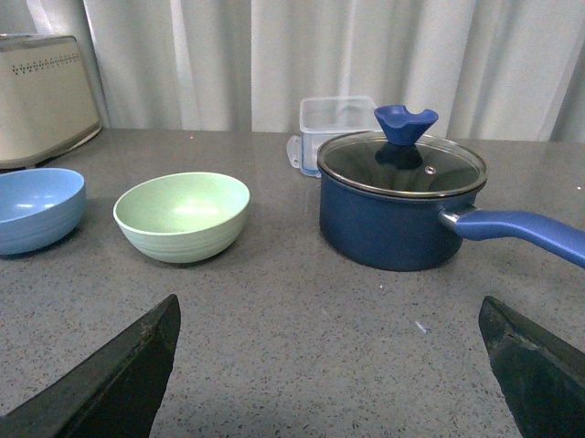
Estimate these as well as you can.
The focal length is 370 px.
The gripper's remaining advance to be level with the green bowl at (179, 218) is 12 inches.
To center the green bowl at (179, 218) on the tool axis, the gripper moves 6 inches left and 5 inches down.
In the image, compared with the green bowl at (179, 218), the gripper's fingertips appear lower.
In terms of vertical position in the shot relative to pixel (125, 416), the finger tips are further up.
